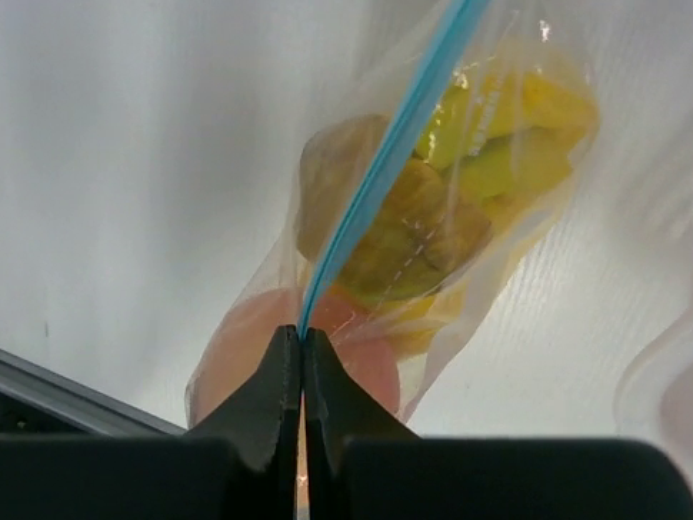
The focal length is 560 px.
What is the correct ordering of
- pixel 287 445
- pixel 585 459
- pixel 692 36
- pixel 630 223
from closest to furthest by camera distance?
pixel 585 459 < pixel 287 445 < pixel 692 36 < pixel 630 223

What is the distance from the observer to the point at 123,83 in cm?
32.2

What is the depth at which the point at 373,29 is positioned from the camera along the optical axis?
27.0 centimetres

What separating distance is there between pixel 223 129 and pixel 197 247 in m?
0.08

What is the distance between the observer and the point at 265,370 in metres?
0.11

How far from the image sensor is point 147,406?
16.82 inches

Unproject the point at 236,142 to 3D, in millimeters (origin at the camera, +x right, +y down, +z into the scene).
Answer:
(-63, -67, 315)

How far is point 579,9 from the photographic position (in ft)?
0.80

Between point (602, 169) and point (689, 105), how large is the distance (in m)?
0.04

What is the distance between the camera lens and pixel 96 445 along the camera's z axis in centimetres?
3.3

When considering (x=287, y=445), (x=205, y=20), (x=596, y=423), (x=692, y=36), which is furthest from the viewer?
(x=596, y=423)

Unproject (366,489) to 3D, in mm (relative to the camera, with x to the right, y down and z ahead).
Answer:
(1, 14, 34)

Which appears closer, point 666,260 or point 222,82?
point 666,260

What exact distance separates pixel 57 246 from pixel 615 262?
1.169ft

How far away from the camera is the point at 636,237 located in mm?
272

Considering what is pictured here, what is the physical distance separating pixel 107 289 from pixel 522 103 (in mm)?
298

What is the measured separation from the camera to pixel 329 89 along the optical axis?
11.31 inches

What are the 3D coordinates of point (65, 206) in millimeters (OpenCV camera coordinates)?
(-194, -37, 373)

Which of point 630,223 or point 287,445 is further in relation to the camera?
point 630,223

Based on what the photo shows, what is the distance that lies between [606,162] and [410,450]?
0.26m

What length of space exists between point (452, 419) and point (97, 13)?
316 mm

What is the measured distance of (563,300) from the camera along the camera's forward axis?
0.966 ft

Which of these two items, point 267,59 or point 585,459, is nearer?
point 585,459
